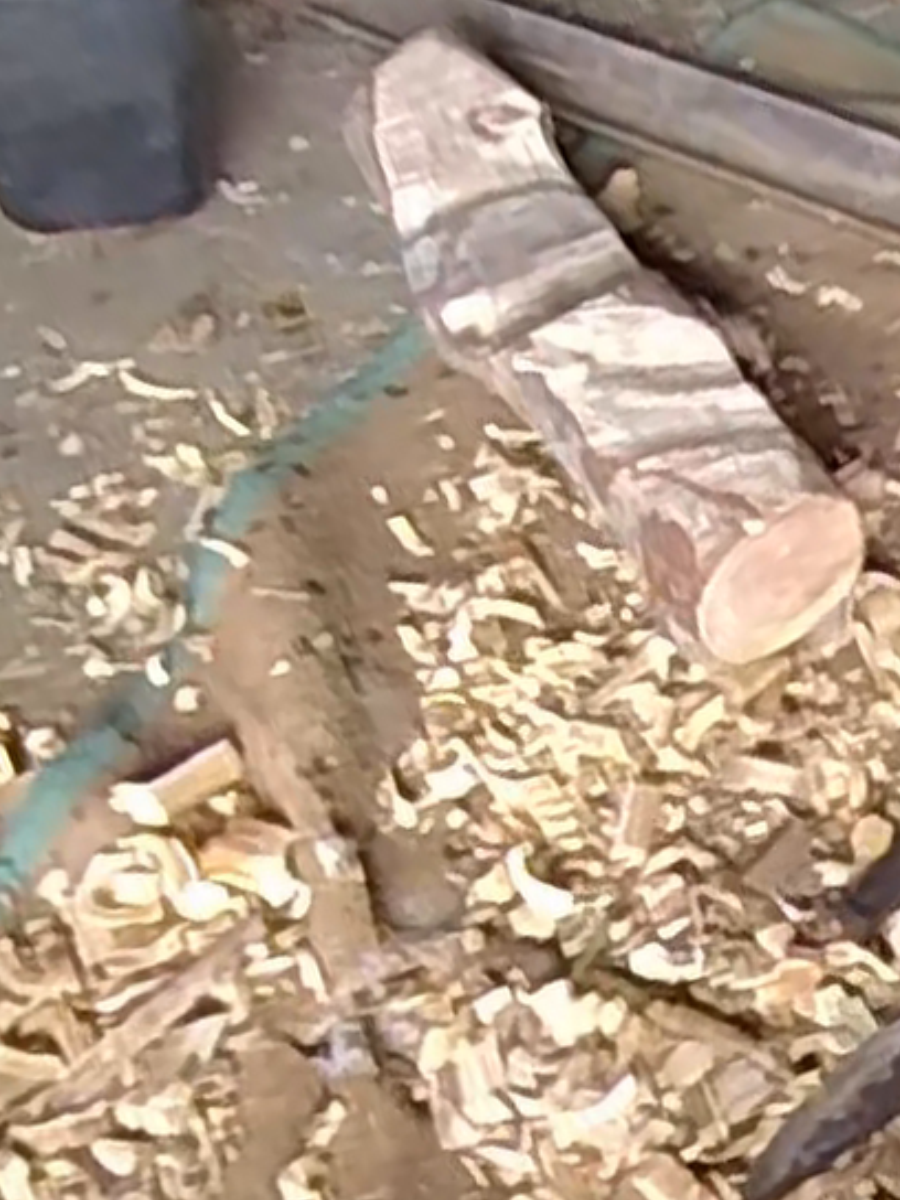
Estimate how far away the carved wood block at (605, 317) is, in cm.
66.5
